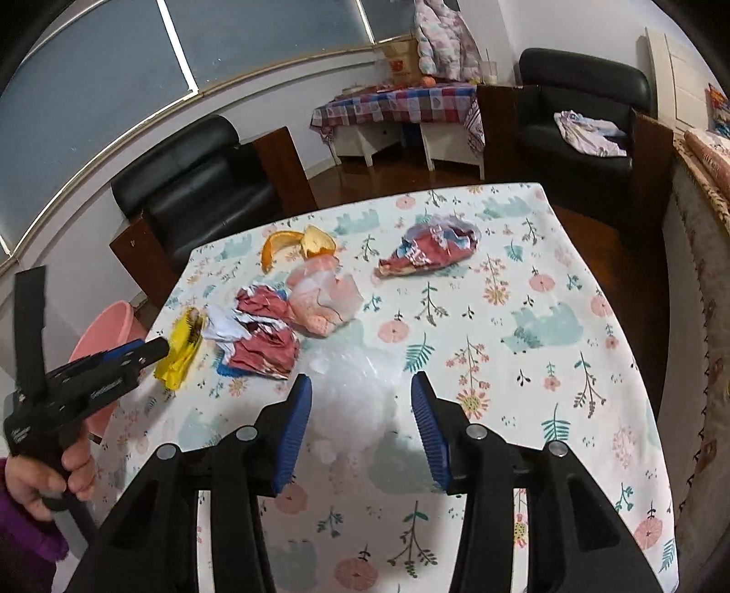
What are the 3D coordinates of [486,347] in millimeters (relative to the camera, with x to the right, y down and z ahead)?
(83, 25, 176)

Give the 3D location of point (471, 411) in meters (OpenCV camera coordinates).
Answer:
(0.064, 0.060, 0.151)

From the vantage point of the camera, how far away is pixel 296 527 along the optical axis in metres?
0.125

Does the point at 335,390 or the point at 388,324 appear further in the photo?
the point at 388,324

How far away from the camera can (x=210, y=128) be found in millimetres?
1188

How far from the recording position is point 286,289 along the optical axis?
0.279 metres

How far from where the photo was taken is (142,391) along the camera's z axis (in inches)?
9.25

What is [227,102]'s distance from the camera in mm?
1250

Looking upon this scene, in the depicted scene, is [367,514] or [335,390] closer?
[367,514]

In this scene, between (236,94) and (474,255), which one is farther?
(236,94)

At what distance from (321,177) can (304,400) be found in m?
2.109

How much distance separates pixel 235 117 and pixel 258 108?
0.180 metres

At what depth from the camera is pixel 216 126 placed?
3.942ft

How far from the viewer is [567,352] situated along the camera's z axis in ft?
0.496

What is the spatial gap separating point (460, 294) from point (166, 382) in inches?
11.12

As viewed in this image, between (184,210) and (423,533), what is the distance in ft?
5.238

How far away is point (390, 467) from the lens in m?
0.141
